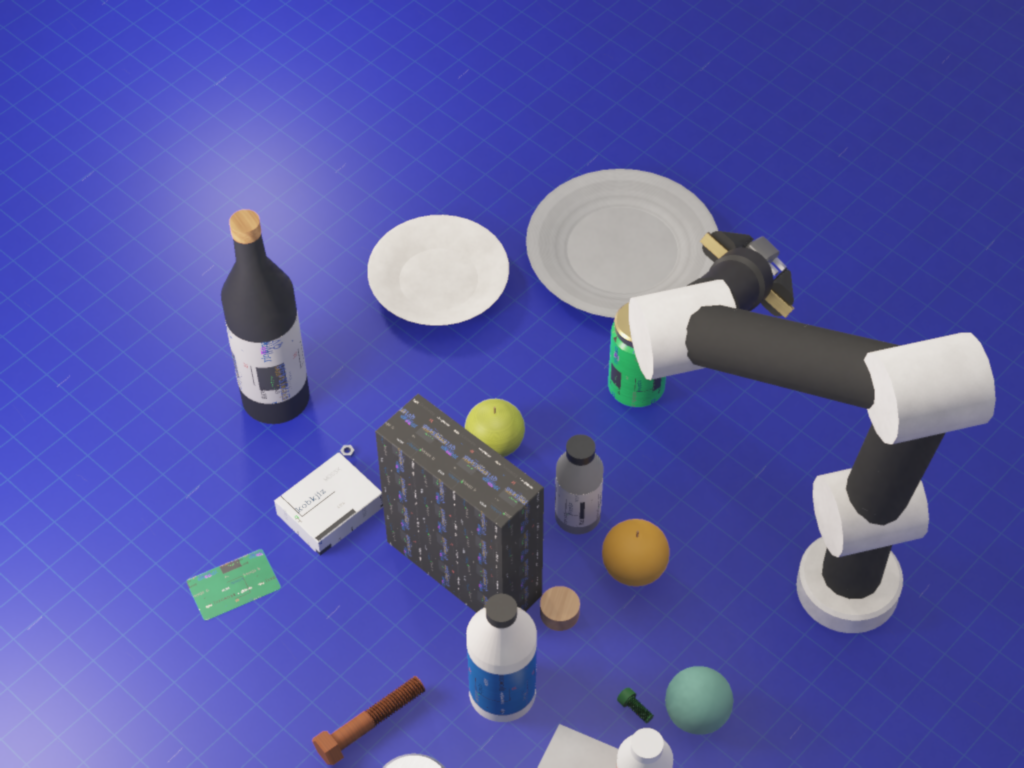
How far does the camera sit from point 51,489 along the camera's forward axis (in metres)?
2.093

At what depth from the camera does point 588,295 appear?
7.321 feet

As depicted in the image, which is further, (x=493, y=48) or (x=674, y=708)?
(x=493, y=48)

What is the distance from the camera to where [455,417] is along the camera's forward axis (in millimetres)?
2146

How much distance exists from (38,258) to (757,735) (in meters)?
1.008

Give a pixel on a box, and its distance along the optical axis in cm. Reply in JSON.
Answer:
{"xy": [460, 508], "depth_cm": 185.6}

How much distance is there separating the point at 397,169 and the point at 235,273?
44.0cm

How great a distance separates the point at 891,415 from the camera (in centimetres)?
163.6

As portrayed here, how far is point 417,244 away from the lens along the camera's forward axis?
228.0 cm

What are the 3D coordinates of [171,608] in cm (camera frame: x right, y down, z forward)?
(-35.3, 23.3, 200.7)

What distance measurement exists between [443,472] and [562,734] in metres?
0.295

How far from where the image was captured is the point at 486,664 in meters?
1.838

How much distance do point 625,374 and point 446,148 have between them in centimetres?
44.2

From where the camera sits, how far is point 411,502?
1.933 m

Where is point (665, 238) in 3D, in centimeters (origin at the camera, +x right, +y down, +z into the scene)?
(18.1, -17.2, 229.0)

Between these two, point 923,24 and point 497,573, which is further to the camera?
point 923,24

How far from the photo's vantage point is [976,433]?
6.992ft

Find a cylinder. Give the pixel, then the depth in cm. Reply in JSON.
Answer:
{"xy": [559, 608], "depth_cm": 198.1}
